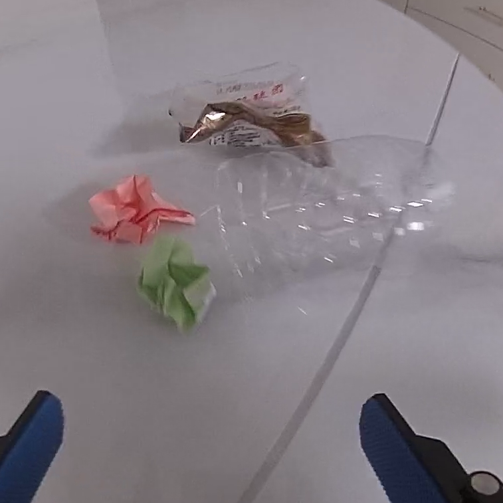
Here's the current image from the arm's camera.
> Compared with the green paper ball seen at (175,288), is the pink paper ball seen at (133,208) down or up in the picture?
up
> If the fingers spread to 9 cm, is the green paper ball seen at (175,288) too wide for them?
No.
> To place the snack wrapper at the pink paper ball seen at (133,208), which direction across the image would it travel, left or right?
left
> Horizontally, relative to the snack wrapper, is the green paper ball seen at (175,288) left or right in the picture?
left
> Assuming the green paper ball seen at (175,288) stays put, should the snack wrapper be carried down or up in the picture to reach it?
down
